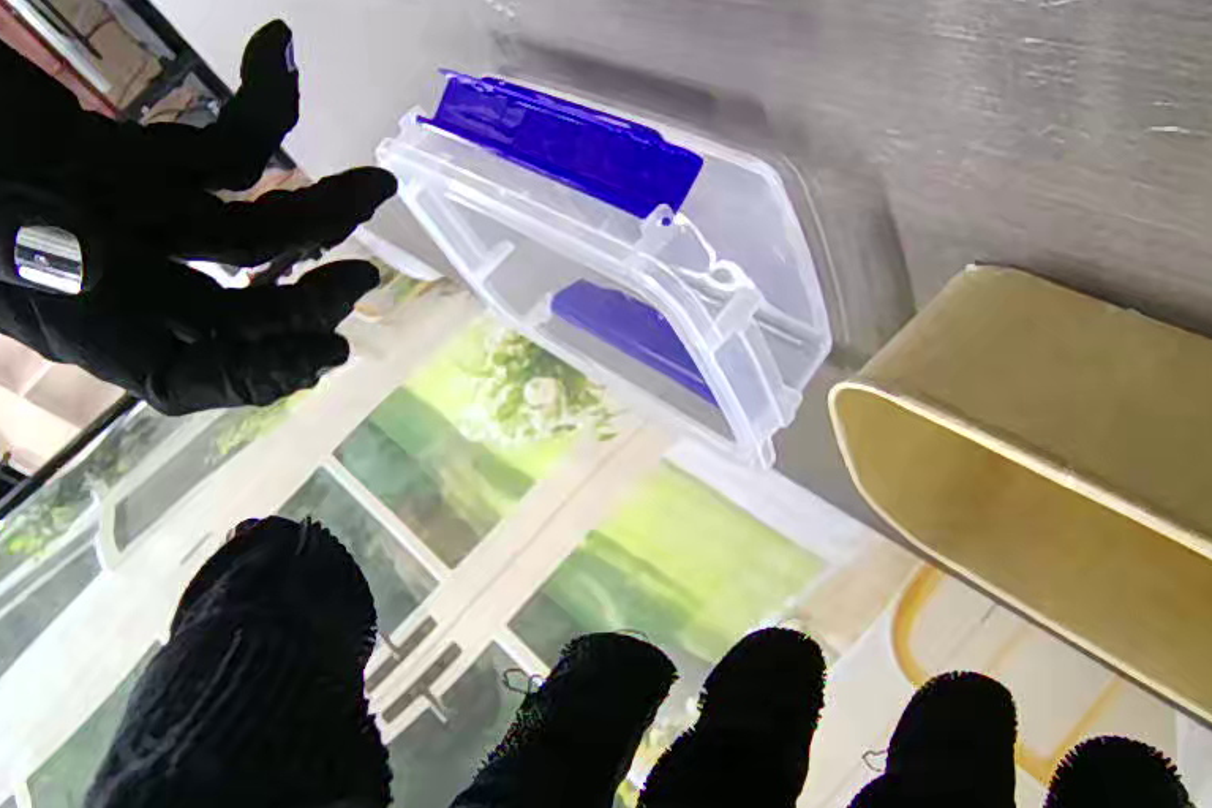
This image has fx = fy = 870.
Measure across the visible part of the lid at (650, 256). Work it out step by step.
Real size: about 21.0 cm
Edges: (402, 124), (828, 352)
Size in pixels = sqrt((828 - 402)^2 + (352 - 124)^2) = 483 px
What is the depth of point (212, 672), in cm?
7.7
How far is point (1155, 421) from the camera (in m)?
0.216
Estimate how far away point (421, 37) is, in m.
0.439
